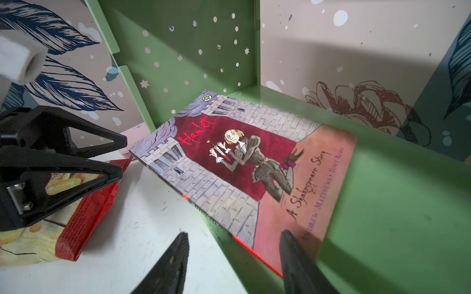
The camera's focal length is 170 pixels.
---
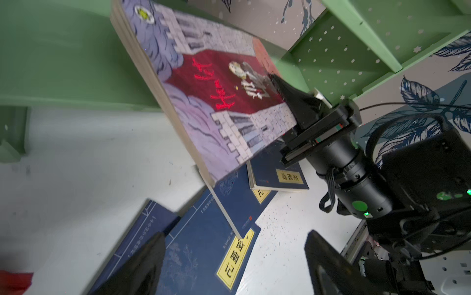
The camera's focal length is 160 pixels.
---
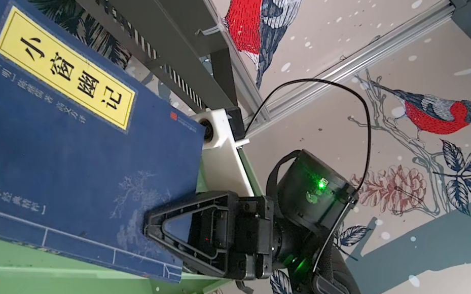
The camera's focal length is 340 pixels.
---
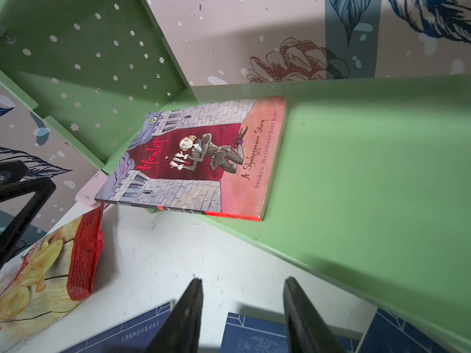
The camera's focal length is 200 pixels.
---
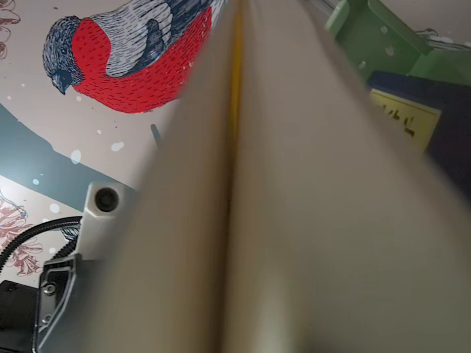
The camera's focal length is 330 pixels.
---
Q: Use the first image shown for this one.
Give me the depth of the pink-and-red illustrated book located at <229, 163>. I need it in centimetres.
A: around 15.5cm
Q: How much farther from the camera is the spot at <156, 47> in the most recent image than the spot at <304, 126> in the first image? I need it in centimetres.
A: 41.5cm
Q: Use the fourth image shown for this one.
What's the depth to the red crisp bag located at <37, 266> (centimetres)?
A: around 31.6cm
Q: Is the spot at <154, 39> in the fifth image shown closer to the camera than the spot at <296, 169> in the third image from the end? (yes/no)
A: no
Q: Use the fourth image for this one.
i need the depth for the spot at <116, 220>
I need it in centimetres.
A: around 40.2cm
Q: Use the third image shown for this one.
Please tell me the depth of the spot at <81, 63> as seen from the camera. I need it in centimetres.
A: around 21.3cm
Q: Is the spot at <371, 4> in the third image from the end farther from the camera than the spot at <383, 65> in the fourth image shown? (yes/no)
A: yes
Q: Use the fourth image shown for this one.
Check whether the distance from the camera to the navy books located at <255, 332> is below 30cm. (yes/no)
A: yes
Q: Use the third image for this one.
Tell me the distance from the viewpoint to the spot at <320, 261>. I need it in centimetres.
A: around 35.5cm
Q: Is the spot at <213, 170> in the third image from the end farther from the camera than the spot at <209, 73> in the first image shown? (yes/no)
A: yes
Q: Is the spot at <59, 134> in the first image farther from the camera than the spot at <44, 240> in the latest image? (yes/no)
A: no
